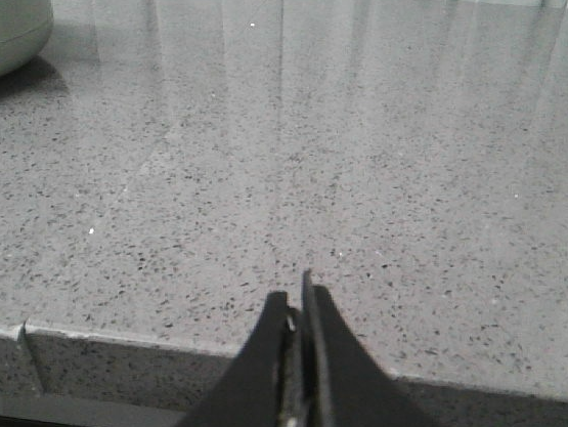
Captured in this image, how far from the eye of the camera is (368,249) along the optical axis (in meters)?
0.233

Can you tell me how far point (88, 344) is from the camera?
187mm

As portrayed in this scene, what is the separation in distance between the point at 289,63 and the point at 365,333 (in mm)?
303

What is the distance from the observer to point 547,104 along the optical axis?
1.260ft

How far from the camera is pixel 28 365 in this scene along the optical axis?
0.633 ft

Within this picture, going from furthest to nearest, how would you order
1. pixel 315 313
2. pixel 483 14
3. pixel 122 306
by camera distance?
pixel 483 14, pixel 122 306, pixel 315 313

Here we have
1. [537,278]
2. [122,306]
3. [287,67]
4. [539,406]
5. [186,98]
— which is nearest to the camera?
[539,406]

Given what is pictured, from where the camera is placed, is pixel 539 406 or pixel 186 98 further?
pixel 186 98

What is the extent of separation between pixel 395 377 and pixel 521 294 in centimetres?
7.4

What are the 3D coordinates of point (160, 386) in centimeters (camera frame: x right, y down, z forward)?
(-4.6, 6.4, 19.3)

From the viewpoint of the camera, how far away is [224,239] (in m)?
0.234

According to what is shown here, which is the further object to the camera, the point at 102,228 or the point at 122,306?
the point at 102,228

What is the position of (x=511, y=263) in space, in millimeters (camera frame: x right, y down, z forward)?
(102, 22, 229)

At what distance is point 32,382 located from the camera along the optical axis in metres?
0.197

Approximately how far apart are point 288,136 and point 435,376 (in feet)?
0.609

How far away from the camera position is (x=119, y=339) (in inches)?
7.31

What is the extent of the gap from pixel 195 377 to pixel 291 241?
75 mm

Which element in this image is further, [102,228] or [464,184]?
[464,184]

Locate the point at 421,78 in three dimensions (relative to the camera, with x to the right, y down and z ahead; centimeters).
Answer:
(11.7, -11.5, 42.3)

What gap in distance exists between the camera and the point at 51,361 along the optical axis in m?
0.193

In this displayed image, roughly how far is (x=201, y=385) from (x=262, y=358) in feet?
0.379

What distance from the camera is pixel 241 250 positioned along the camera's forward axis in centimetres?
22.8

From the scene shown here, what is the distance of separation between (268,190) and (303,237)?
0.141 ft
